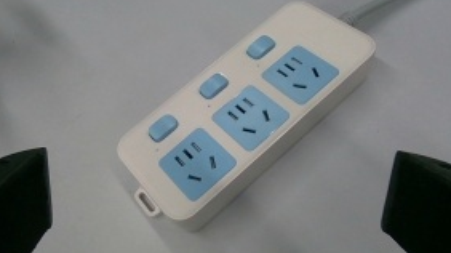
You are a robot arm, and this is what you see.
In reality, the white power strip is 7.4 cm wide.
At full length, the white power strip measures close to 17.5 cm.
